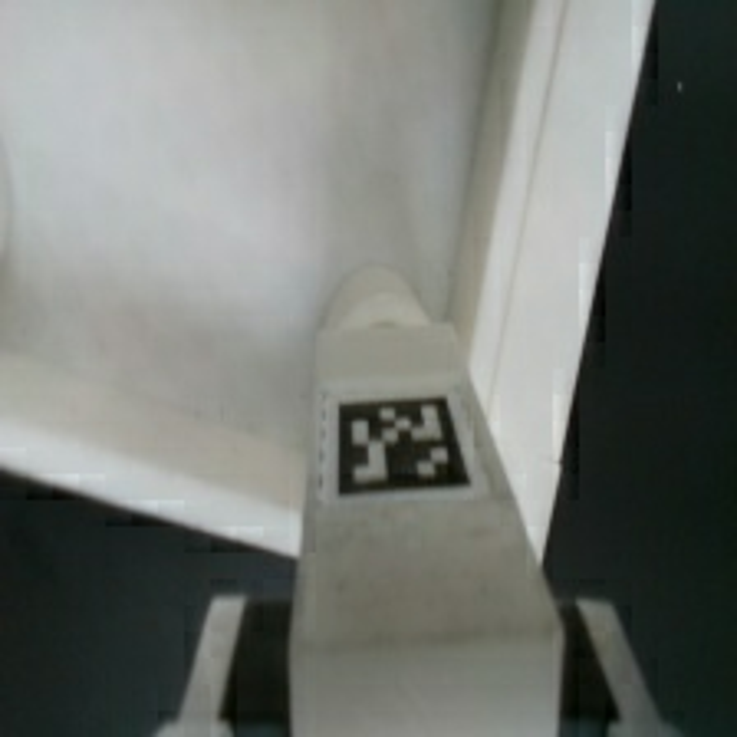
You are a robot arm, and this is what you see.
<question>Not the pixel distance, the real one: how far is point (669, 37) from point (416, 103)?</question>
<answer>2.9 inches</answer>
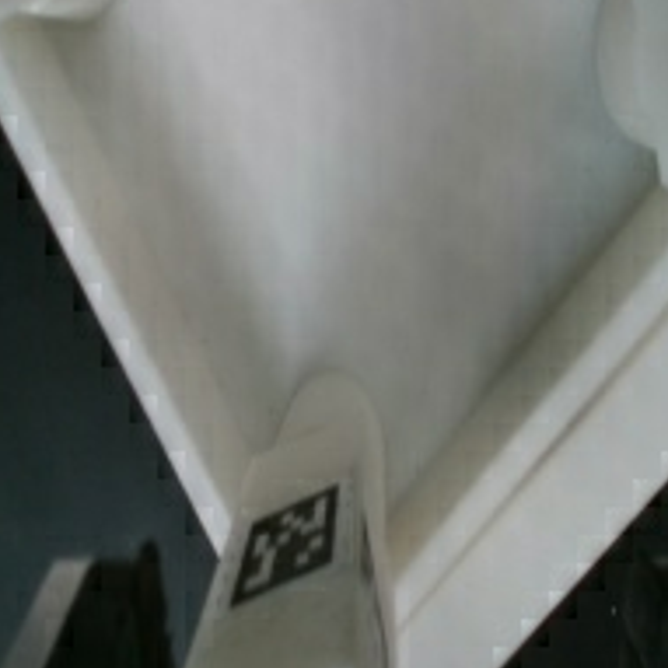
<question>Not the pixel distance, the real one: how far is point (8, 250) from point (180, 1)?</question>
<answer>2.7 inches</answer>
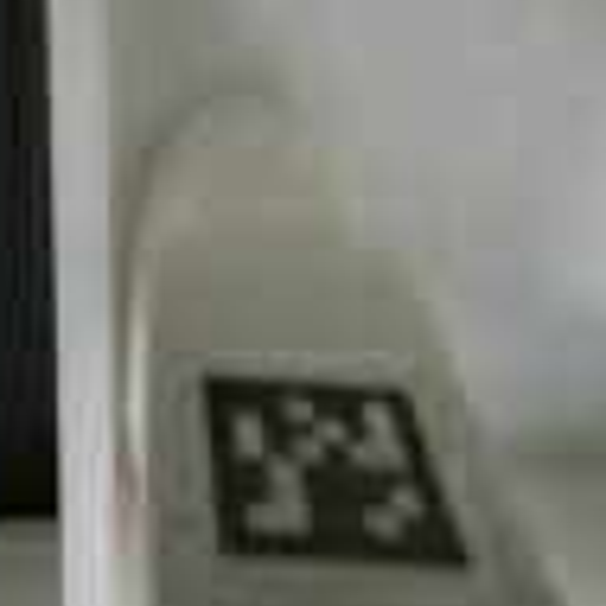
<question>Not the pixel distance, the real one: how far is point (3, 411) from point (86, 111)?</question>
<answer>1.6 inches</answer>
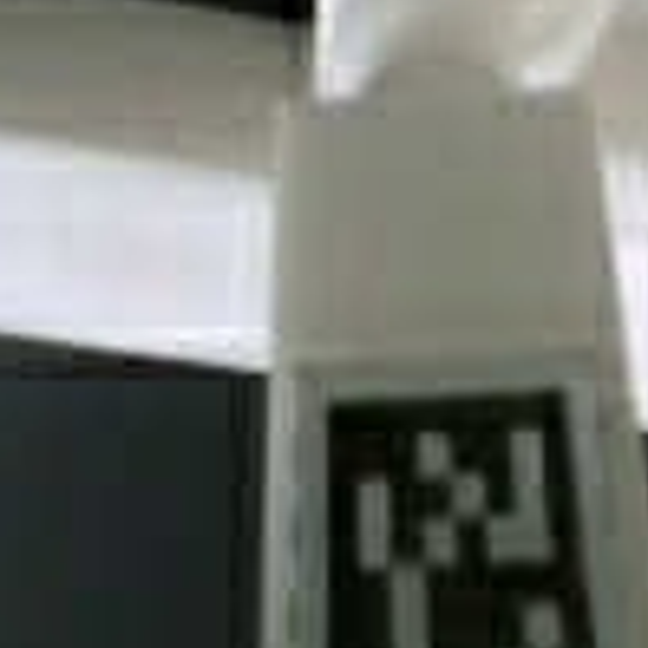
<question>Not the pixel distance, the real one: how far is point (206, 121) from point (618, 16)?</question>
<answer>2.7 inches</answer>
